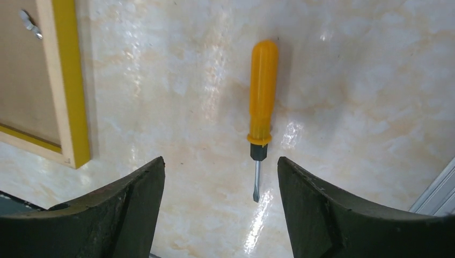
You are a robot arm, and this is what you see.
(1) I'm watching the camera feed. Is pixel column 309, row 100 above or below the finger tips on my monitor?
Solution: above
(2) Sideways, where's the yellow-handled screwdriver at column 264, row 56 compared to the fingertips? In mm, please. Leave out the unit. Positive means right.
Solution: 28
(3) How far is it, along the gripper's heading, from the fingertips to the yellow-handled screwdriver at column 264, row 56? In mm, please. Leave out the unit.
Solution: 53
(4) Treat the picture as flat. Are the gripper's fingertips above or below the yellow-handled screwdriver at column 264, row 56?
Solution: below
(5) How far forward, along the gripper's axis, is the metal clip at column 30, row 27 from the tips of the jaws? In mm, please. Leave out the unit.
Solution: 123
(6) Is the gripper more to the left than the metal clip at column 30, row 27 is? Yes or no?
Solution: no
